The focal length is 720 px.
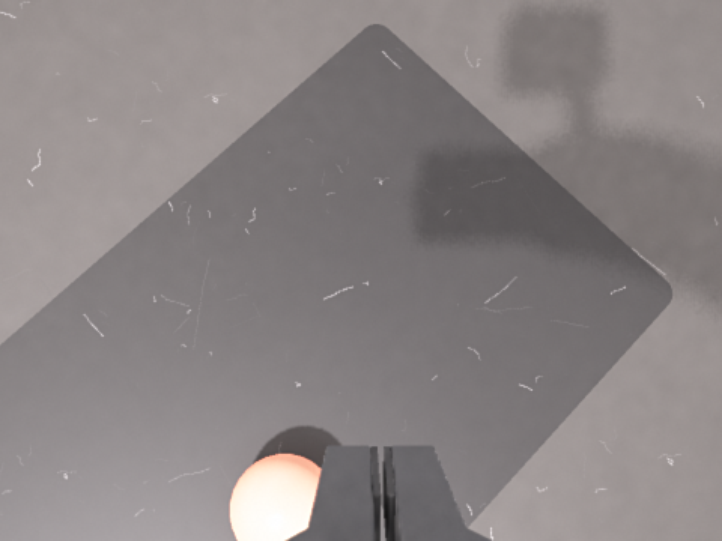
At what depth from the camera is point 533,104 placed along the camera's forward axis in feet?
1.60

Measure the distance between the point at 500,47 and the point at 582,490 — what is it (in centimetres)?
29.2

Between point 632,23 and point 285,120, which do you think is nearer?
point 285,120

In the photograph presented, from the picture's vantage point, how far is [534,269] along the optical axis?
1.502ft

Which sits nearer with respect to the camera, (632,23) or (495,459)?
(495,459)

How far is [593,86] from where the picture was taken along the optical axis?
49.2cm

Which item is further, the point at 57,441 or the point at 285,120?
the point at 285,120

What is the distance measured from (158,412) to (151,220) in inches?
4.69

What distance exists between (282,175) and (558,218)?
18.0cm

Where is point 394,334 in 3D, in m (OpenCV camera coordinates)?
(0.021, 0.039, 0.443)

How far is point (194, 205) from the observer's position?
455 mm

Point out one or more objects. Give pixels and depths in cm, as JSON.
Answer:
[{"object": "ball", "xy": [274, 498], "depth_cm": 36.2}]

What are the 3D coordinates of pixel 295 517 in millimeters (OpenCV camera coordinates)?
(-33, 123, 360)

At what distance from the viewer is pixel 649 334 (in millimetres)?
453

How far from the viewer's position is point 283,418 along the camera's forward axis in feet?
1.40

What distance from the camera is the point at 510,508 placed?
1.386ft

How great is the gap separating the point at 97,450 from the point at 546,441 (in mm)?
264

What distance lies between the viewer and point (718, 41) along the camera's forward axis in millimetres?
507
